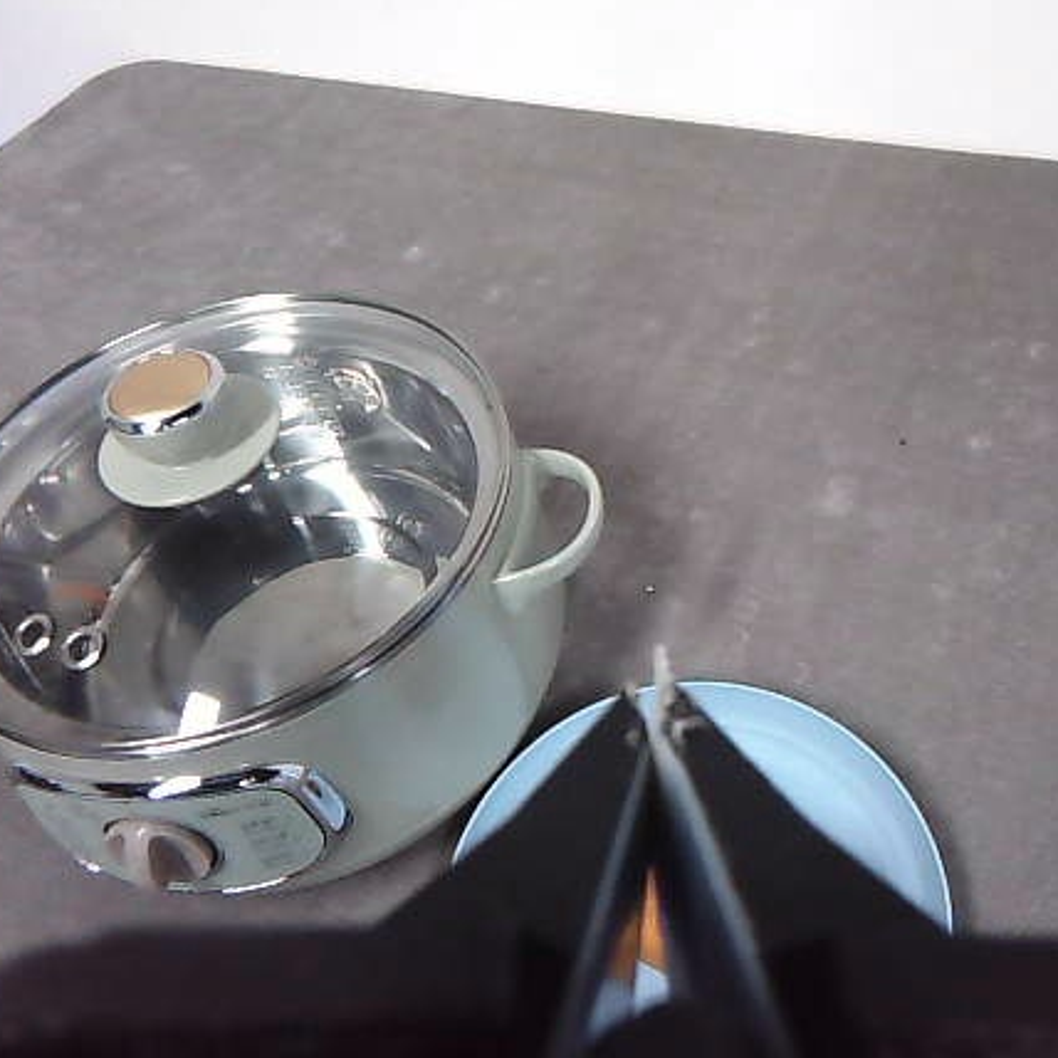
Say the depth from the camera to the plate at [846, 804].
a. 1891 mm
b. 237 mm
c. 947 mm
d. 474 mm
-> d
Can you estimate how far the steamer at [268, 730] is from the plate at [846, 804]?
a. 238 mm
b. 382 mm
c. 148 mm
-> a
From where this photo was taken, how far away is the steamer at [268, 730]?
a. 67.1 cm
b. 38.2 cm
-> b
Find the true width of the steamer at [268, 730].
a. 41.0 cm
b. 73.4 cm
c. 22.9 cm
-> c
